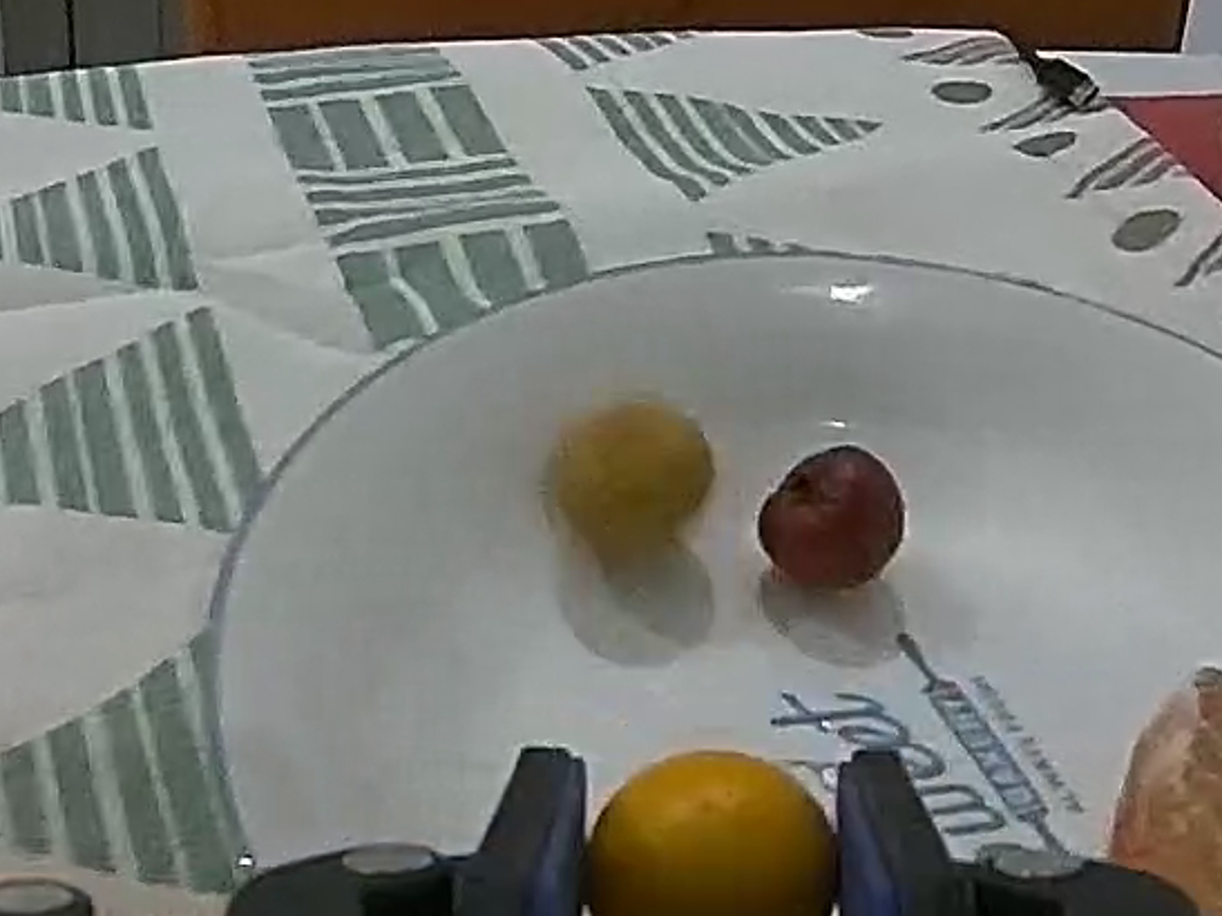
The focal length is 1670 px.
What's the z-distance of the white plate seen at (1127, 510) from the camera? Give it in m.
Looks like 0.302 metres.
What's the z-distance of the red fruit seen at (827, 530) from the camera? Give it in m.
Looks like 0.278 metres.
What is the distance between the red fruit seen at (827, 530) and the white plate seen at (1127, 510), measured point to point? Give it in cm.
I get 6.2 centimetres.
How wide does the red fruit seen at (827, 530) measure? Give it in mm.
Approximately 26 millimetres.
